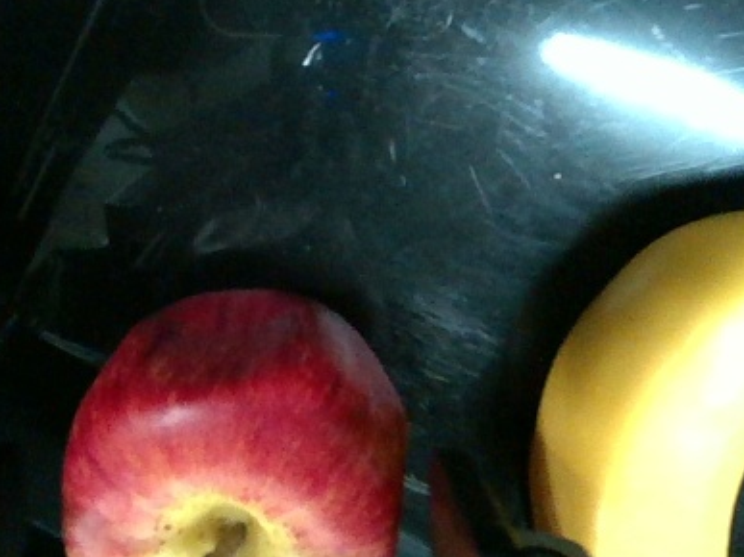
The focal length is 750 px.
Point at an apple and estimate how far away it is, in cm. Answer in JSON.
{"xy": [235, 458], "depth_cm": 12.2}
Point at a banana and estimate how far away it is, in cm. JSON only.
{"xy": [683, 362], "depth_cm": 14.4}
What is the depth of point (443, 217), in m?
0.175
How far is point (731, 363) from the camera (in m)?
0.143
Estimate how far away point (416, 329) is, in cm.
18.3
